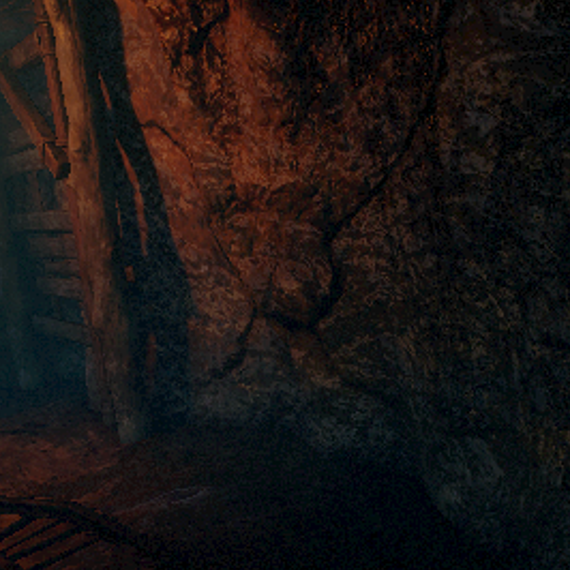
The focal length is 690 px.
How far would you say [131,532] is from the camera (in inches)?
182

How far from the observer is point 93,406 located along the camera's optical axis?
8.10 m

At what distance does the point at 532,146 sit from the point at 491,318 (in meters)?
1.07

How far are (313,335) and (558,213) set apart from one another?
99.5 inches

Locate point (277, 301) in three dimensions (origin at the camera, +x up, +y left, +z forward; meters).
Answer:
(-0.16, 0.05, 5.93)

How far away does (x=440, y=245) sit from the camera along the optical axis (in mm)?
4463

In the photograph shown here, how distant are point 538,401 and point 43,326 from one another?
288 inches

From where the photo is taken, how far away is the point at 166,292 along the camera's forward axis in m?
7.61

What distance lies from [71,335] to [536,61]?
6.58 metres

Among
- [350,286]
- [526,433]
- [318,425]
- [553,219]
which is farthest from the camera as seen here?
[318,425]

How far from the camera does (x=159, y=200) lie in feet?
24.0

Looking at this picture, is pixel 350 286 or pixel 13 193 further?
pixel 13 193

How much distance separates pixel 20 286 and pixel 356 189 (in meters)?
6.40

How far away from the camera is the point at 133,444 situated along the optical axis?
7007 millimetres

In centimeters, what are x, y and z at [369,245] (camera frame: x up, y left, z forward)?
(27, -62, 501)

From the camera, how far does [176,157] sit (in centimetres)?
670

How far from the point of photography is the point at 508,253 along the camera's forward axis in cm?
396

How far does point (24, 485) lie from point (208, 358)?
217cm

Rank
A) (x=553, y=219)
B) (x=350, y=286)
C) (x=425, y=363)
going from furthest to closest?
(x=350, y=286)
(x=425, y=363)
(x=553, y=219)

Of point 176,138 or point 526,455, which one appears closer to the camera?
point 526,455

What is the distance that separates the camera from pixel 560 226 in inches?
141

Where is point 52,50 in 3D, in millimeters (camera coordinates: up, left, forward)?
(2152, 2158, 6996)

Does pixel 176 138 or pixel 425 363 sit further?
pixel 176 138
